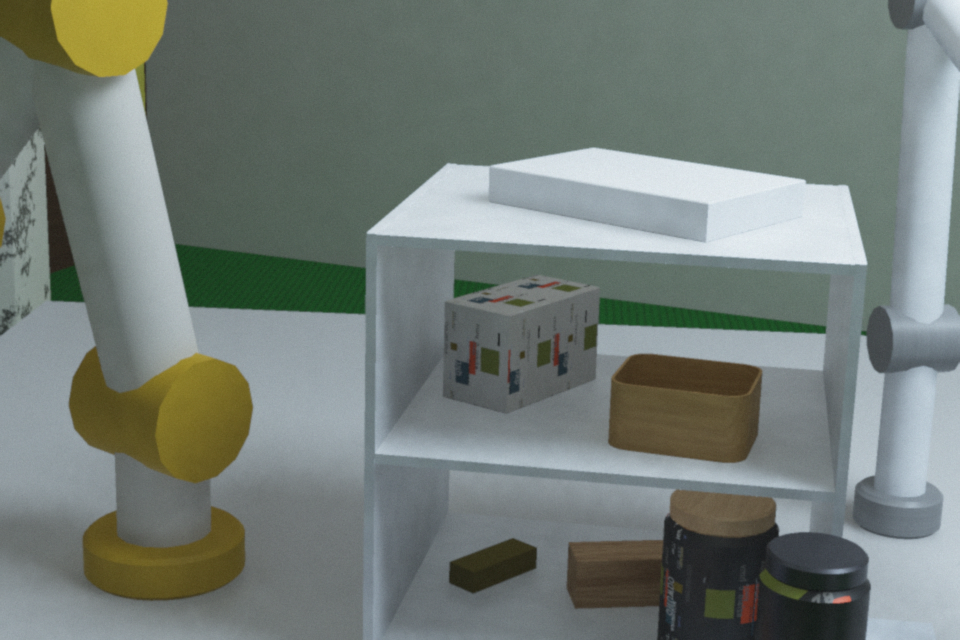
(1) am i right that the box @ (x=648, y=193) is further from camera than the point at (x=291, y=253)
True or false?
Solution: False.
(2) what is distance of the point at (x=716, y=454) to the camera
Solution: 1.14 m.
(3) The tray @ (x=685, y=412) closer than 0.5 m to the lens? True or false?
Solution: False.
(4) Along the viewing direction, how far away is the jar @ (x=713, y=564)?
Solution: 1.14 m.
